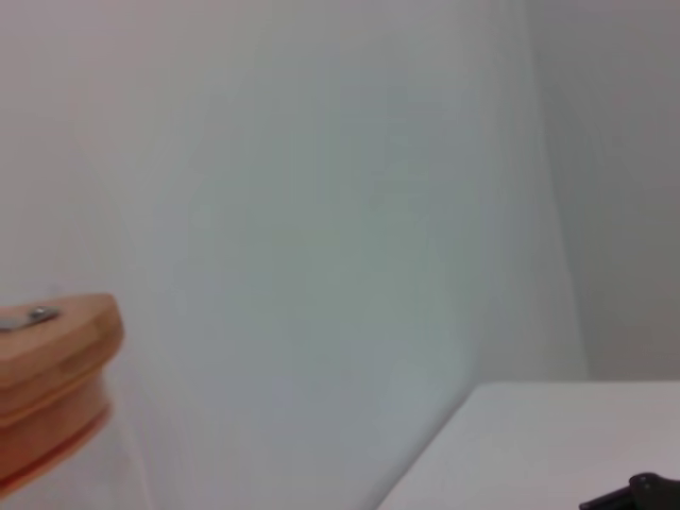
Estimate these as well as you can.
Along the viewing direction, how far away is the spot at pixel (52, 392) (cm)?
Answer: Depth: 15.2cm.
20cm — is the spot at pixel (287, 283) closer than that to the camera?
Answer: nope
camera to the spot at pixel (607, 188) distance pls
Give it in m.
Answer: I'd say 1.065m.
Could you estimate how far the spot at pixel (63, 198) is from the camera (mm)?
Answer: 392mm or so.
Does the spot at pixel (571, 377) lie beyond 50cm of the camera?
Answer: yep
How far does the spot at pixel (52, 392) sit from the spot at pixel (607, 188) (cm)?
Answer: About 105.7cm apart.
